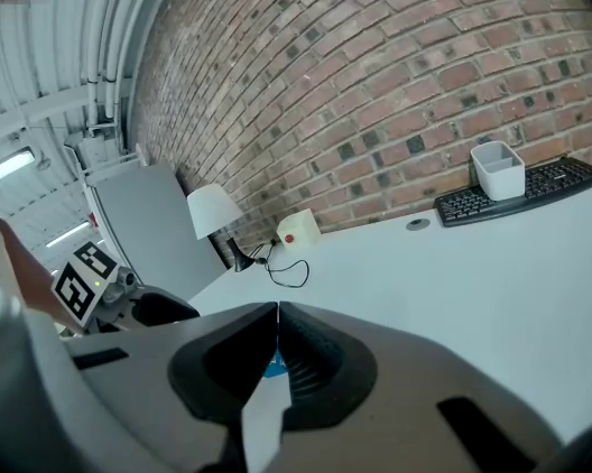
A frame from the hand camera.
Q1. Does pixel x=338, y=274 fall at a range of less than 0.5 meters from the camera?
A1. Yes.

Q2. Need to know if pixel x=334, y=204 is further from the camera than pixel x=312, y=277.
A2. Yes.

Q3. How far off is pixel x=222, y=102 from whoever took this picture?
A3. About 0.547 meters.

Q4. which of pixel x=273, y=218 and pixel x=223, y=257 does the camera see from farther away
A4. Pixel x=223, y=257 is further.

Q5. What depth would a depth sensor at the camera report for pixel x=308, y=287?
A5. 0.374 meters or so.

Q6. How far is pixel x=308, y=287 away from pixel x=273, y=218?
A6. I'd say 0.435 meters.

